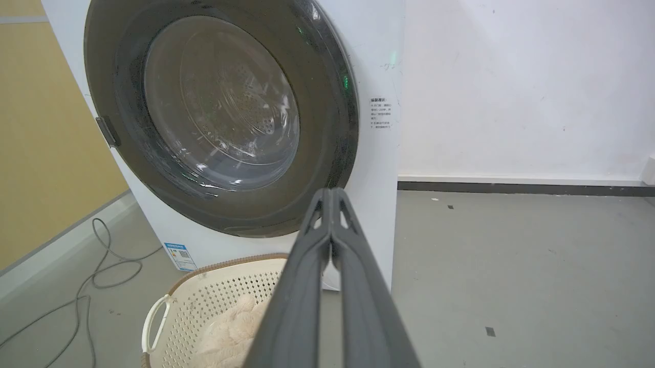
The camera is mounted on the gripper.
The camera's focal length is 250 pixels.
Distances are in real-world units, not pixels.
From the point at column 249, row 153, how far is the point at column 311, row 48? ~27.1 cm
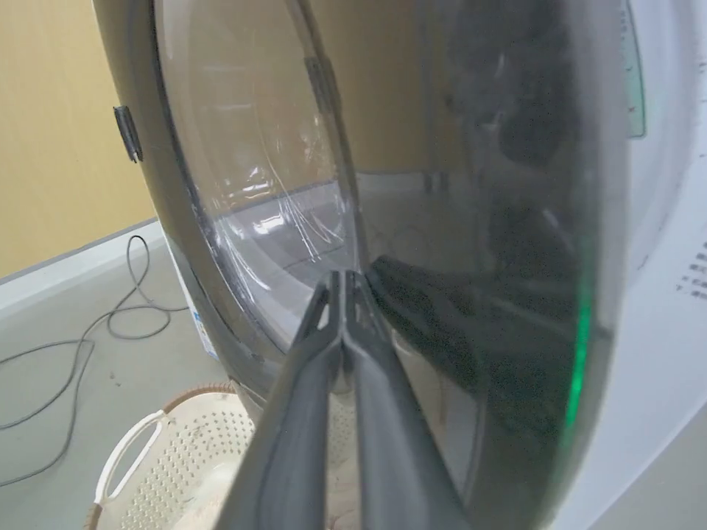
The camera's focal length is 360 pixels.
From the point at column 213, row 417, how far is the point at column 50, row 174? ~78.2 cm
